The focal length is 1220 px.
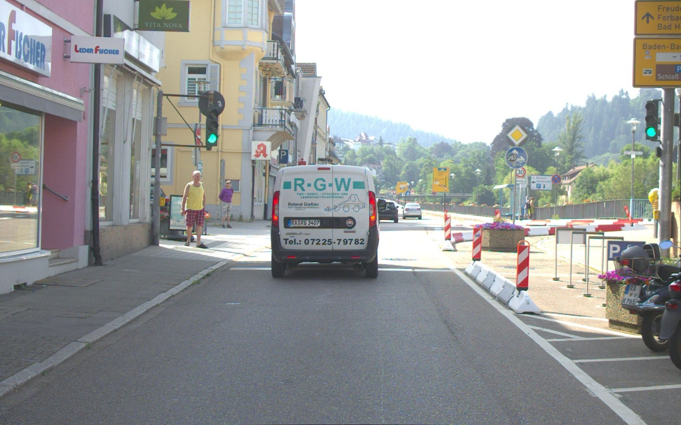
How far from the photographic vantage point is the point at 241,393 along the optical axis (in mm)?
8898

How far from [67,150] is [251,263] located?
488 cm

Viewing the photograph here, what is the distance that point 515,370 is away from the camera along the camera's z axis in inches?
398

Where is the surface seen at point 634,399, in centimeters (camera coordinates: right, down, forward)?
(217, 139, 888)

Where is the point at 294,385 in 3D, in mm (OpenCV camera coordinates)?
(-333, 1355, 9360)

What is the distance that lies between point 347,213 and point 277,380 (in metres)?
9.83

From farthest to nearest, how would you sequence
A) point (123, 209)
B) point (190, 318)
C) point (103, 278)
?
point (123, 209), point (103, 278), point (190, 318)

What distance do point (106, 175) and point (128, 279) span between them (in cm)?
292

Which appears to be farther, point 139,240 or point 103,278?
point 139,240

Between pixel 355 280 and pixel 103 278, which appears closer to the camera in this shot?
pixel 103 278

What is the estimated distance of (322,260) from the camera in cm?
1905

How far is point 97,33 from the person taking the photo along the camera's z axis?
19.8m

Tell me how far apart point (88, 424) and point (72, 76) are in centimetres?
1146

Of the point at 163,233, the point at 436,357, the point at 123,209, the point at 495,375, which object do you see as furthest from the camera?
the point at 163,233

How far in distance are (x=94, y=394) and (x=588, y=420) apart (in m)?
3.55

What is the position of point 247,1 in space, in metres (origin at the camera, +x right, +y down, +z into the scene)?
(-3.90, -8.83, 52.24)

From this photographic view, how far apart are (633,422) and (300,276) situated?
12.1 m

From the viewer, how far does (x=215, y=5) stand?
173ft

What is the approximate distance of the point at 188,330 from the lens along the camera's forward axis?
1271 cm

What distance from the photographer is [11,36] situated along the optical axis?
48.3ft

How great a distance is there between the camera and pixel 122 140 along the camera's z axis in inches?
922

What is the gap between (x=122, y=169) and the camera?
76.9ft

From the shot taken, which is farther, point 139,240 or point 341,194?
point 139,240
